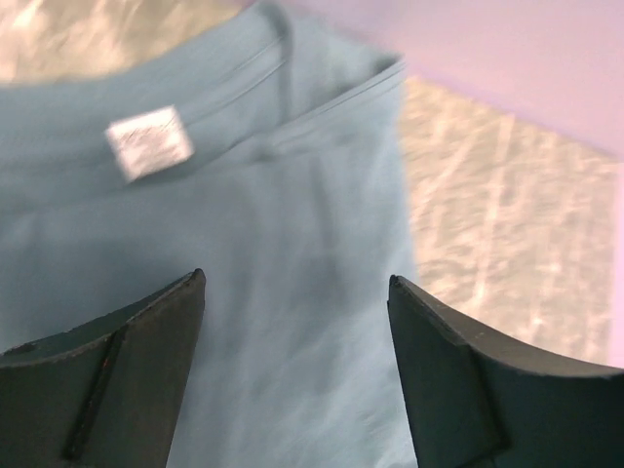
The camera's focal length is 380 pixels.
Q: How wide is the white neck label at 148,143, so I know how far to open the claw?
A: 30 mm
Q: Looking at this photo, what's the depth of the white neck label at 148,143?
A: 153 mm
